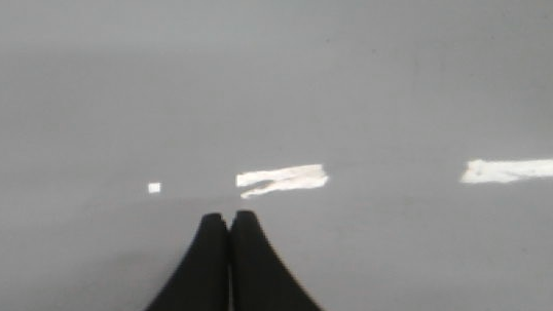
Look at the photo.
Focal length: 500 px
How much higher or lower than the tool line is the whiteboard at (x=224, y=62), as seen by the wrist camera in inches? Positive means up.
1.3
How far is it, along the gripper's heading, from the fingertips to the whiteboard at (x=224, y=62) in inches?
1.9
